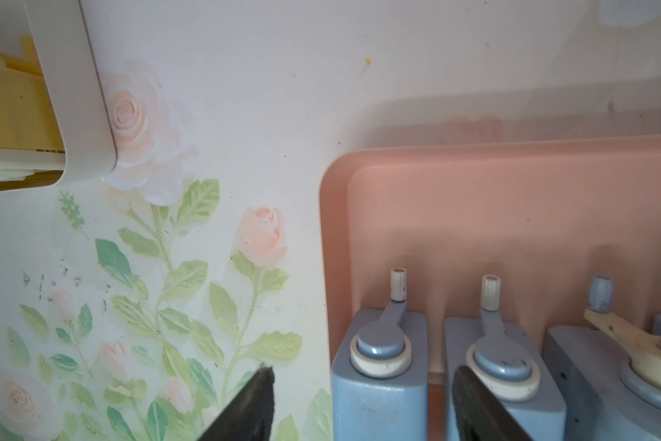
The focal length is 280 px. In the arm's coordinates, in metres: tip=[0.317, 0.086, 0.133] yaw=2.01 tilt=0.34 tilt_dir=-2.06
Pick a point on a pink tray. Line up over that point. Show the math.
Pink tray: at (646, 210)
Where the gripper would land: (398, 259)
Error right in the picture: about 0.152 m
Error up in the picture: about 0.040 m
Picture right, in the arm's axes = (cos(yaw), sin(yaw)) = (cos(2.01), sin(2.01)) = (-0.425, 0.905)
Picture up, in the arm's axes = (-sin(yaw), cos(yaw)) = (-0.905, -0.425)
Move = error right * picture right + error up * picture up = 0.152 * (-0.425, 0.905) + 0.040 * (-0.905, -0.425) = (-0.101, 0.121) m
Goal = tip + move = (0.317, 0.086) + (-0.101, 0.121) = (0.216, 0.207) m
Length of the move = sqrt((-0.101)^2 + 0.121^2) = 0.158 m
Lined up already (within 0.02 m)? 0.158 >= 0.02, so no
